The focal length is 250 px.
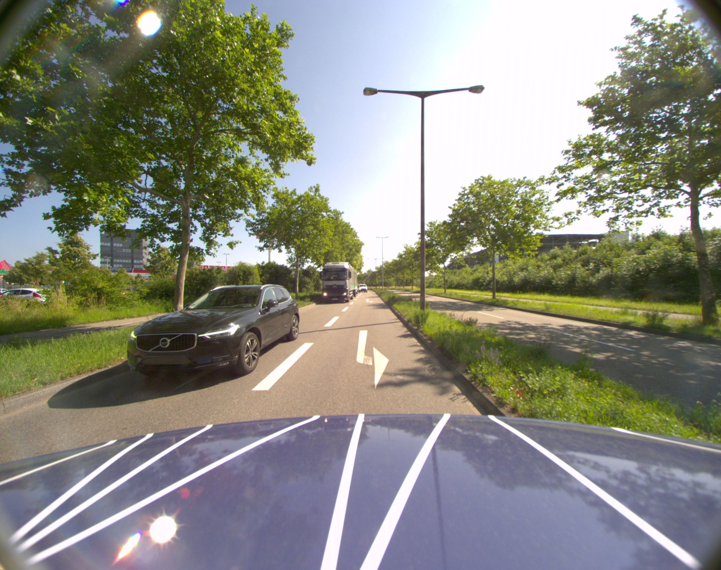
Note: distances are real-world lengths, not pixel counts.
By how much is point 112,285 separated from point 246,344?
15.0 metres

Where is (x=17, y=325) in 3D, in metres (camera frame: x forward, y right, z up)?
(9.48, -12.88, -1.40)

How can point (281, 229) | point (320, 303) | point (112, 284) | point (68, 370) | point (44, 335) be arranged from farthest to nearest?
point (320, 303) → point (281, 229) → point (112, 284) → point (44, 335) → point (68, 370)

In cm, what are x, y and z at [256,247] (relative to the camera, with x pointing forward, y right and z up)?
(2166, -900, 345)

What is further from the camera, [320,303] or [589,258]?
[589,258]

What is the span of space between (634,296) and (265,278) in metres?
36.0

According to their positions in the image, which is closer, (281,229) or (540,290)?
(281,229)

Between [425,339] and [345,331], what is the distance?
3412 mm

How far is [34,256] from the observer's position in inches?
1159

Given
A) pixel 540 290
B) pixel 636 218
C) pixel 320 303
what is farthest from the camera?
pixel 540 290

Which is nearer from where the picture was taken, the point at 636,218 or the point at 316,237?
the point at 636,218

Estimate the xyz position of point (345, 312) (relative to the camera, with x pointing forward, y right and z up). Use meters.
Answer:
(16.10, -1.05, -1.54)

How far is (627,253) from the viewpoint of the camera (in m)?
24.5

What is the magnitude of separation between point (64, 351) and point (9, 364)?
2.60ft

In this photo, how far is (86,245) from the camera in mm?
19265

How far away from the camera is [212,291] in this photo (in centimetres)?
2312

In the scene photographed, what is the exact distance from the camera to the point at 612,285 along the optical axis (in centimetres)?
2296

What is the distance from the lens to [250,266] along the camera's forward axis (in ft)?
92.0

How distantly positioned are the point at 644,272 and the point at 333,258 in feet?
97.8

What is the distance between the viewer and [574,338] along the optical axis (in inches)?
318

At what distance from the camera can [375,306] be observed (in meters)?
19.6

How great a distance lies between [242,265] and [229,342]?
2525cm

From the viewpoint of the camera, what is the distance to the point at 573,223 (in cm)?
1268
